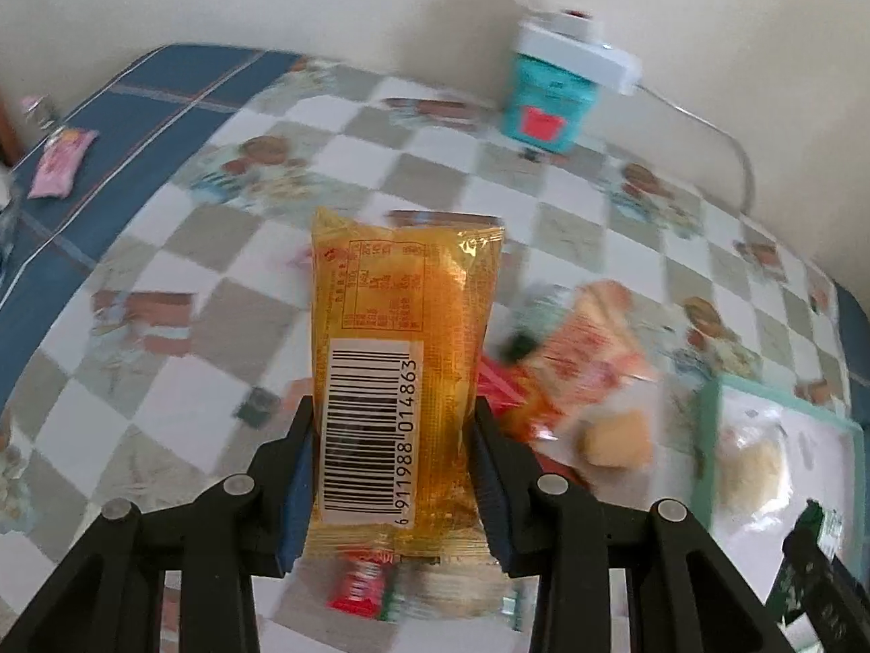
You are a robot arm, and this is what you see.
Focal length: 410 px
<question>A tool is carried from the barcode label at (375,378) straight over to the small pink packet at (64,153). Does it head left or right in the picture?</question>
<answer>Left.</answer>
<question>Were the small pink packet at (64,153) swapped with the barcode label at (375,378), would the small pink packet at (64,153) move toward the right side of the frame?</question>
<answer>Yes.</answer>
